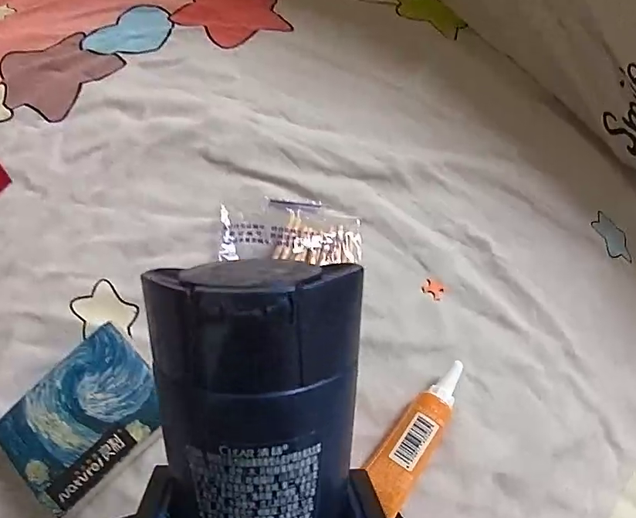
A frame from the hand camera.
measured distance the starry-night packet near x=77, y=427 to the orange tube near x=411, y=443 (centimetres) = 12.4
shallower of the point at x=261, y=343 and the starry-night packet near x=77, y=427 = point at x=261, y=343
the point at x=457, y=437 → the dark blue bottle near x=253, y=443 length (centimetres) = 13.2
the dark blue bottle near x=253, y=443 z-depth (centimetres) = 7.9
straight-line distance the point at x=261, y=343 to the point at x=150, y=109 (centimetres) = 20.8
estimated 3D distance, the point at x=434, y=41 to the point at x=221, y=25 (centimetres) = 14.6
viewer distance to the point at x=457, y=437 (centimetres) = 18.2
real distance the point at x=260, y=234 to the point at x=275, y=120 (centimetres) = 7.3
